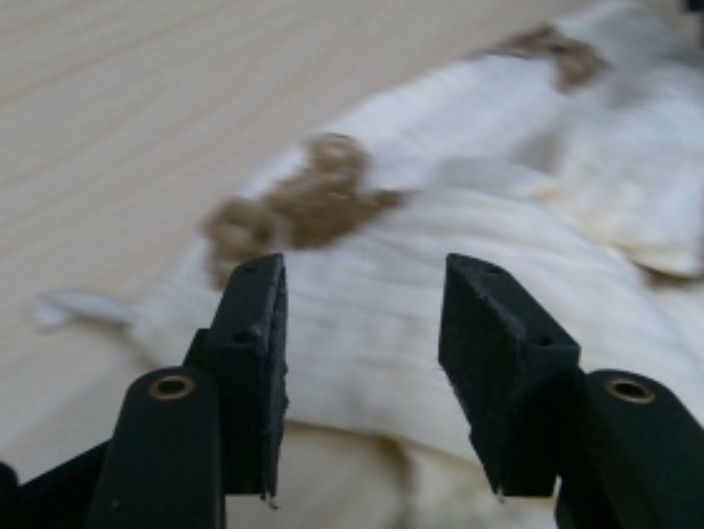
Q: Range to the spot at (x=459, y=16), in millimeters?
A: Its depth is about 263 millimeters.
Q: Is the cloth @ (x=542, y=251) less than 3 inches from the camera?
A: No.
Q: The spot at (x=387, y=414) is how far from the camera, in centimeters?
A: About 15.8 centimeters from the camera.
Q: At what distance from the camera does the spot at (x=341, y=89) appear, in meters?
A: It's roughly 0.224 meters from the lens.
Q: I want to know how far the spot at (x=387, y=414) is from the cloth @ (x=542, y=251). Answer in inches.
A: Approximately 2.5 inches.
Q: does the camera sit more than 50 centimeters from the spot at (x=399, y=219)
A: No.
